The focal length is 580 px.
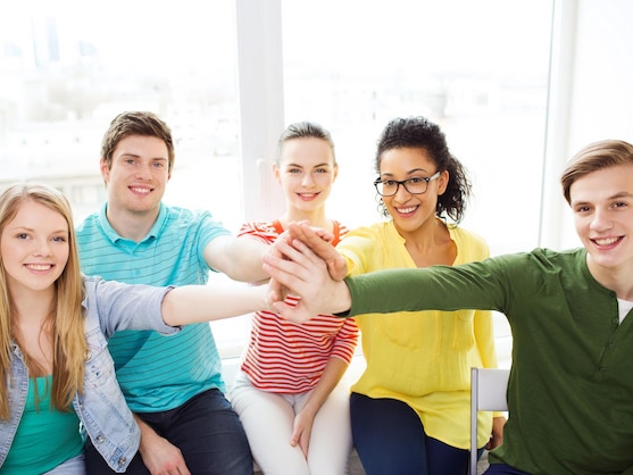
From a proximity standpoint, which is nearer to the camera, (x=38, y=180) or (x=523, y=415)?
(x=523, y=415)

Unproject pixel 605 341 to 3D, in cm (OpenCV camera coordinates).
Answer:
(66, 24, 135)

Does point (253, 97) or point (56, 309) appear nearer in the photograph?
point (56, 309)

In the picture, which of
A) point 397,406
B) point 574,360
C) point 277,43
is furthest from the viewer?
point 277,43

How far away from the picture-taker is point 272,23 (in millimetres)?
2076

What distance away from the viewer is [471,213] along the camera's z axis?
2526mm

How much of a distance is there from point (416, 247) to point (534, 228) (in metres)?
1.08

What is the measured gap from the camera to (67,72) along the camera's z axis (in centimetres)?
202

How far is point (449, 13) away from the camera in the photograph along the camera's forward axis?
90.2 inches

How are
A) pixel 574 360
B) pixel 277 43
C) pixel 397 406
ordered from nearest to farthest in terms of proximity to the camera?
pixel 574 360
pixel 397 406
pixel 277 43

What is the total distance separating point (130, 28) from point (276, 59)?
0.52 meters

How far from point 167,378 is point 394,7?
157 cm

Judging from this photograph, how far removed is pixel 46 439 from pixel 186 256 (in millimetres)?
592

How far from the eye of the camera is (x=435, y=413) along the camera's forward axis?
1.62 meters

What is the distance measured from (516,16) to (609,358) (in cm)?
155

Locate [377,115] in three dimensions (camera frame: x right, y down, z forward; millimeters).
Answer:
(243, -484, 2320)

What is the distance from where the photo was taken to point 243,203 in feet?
7.25

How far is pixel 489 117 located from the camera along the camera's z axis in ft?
7.98

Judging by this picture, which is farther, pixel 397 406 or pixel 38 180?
pixel 38 180

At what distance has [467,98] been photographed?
7.82 feet

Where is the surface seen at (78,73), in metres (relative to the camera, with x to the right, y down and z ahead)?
(-0.83, -0.57, 2.03)

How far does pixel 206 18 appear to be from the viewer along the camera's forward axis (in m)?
2.09

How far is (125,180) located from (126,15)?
74cm
